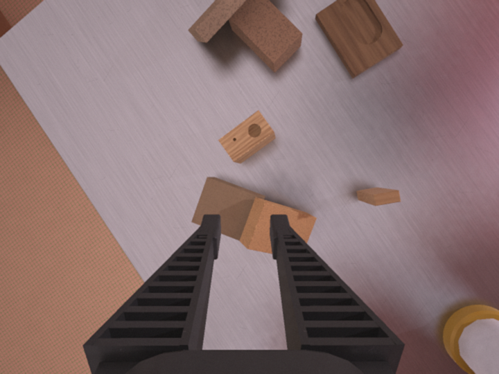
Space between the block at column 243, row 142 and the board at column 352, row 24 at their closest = 13.0 cm
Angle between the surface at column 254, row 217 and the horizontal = 56 deg
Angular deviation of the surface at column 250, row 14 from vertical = 90 deg
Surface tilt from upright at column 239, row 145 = 89 deg
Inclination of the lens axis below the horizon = 83 deg
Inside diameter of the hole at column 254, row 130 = 1.7 cm
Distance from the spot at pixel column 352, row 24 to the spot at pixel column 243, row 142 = 21.7 cm
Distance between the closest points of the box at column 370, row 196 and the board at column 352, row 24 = 15.1 cm
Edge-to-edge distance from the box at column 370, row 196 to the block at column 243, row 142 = 13.3 cm
